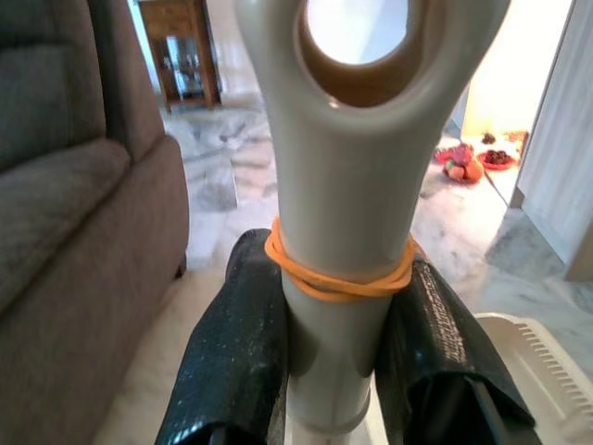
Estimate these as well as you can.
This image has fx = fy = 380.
Operator: At what distance from the camera does the spot at column 558, row 207 appear (cm)? Number only.
Robot: 111.7
Operator: Compute the norm of the vector from the spot at column 153, row 325 to the spot at column 299, row 20. Answer in cm. Number only.
Robot: 111.9
Operator: Quick sanity check: the spot at column 153, row 325 more than 80 cm out from the camera? Yes or no?
Robot: Yes
Operator: What is the distance between the camera and the spot at column 299, row 20 (cm)? Number only.
Robot: 6.9
